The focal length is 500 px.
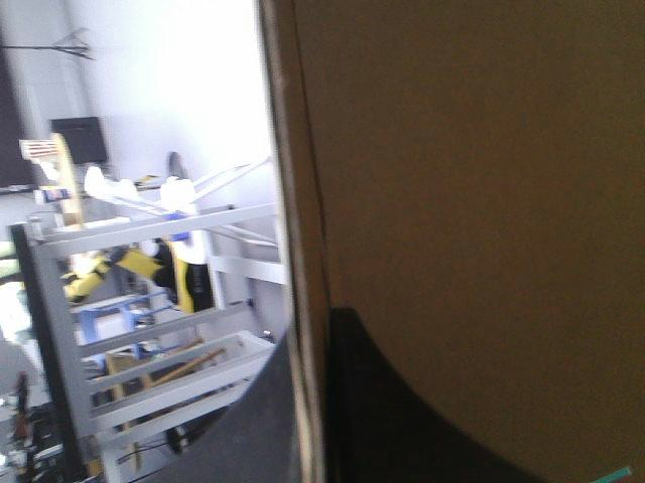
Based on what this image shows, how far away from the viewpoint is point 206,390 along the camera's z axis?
164.5 cm

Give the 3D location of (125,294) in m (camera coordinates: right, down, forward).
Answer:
(-2.237, 0.902, 5.804)

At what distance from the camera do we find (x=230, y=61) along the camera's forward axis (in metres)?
2.735

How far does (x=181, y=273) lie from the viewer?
4.635m

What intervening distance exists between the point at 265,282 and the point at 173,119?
6.516 feet

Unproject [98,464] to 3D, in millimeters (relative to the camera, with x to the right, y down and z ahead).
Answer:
(-903, 1018, 2063)

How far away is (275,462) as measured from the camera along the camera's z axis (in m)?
0.062

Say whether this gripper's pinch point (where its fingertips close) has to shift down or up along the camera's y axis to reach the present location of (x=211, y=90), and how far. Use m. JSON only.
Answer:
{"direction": "up", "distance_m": 0.801}

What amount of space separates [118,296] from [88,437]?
4094mm

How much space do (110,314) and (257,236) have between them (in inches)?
172.66

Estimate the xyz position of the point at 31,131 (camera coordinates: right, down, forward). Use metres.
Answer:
(-3.161, -0.944, 5.550)

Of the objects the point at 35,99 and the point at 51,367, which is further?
the point at 35,99

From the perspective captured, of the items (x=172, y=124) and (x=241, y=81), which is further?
(x=172, y=124)

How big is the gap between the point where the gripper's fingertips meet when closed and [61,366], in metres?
2.010

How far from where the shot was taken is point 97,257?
4.464 metres

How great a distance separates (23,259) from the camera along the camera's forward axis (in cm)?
177.9

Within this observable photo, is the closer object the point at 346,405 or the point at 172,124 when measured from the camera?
the point at 346,405

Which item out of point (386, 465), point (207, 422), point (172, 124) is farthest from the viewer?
point (172, 124)

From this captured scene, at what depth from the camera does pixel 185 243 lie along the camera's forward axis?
10.468ft

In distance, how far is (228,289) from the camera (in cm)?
262.4

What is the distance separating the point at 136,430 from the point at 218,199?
153.3 cm

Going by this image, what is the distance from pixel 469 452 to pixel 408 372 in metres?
0.107

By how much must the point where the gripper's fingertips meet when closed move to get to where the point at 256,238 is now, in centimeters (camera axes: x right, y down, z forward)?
(-28.5, 7.0, 214.2)

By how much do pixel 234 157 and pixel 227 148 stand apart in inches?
3.96

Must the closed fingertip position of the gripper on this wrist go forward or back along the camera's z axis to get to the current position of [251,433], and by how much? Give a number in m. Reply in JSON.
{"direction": "back", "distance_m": 0.050}

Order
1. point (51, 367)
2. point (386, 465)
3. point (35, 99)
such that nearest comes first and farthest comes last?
point (386, 465)
point (51, 367)
point (35, 99)

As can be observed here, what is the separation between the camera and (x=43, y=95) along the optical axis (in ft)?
18.571
